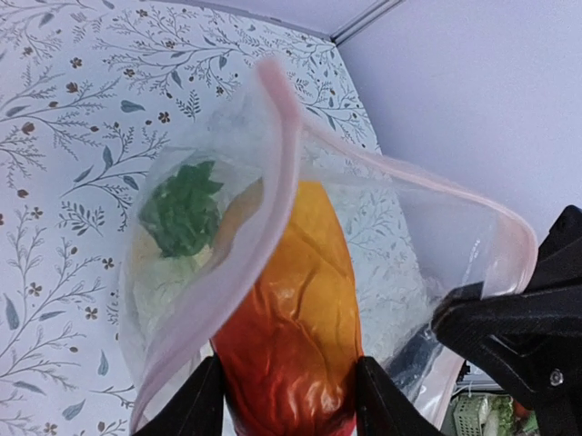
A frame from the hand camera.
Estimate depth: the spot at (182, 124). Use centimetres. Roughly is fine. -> 38 cm
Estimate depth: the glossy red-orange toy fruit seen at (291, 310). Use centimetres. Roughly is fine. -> 8 cm
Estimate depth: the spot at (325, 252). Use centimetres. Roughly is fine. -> 9 cm
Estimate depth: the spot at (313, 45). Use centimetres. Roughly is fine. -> 64 cm
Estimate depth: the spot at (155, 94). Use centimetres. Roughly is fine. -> 36 cm
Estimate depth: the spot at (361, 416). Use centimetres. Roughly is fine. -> 8 cm
